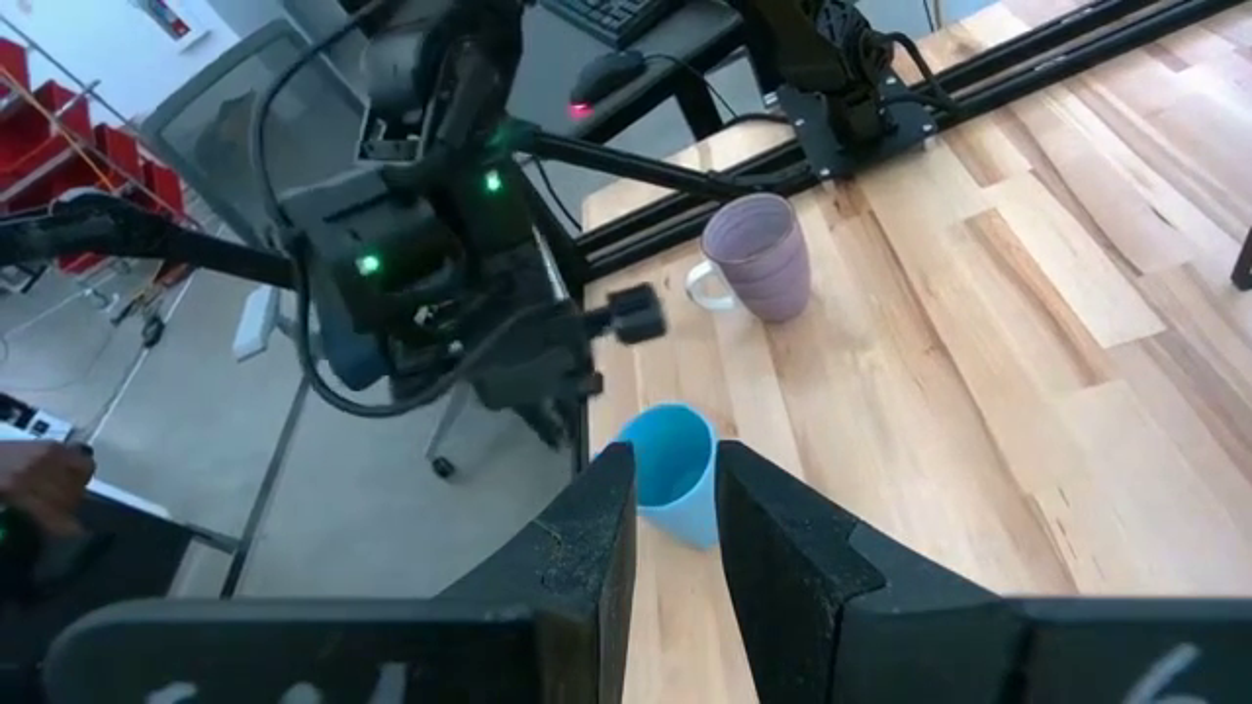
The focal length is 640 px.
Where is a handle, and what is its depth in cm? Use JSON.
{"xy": [711, 302], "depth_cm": 60.0}
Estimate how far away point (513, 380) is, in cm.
35.3
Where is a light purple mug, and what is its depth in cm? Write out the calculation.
Position in the image: (754, 245)
Edge pixels: (748, 196), (748, 309)
Span in pixels = 309 − 196 = 113 px
Actual span ≈ 10.3 cm
Distance from the camera = focal length × actual span / span in pixels = 640 × 10.3 / 113 = 58.3 cm
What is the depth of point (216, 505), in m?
2.432
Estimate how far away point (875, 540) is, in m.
0.070
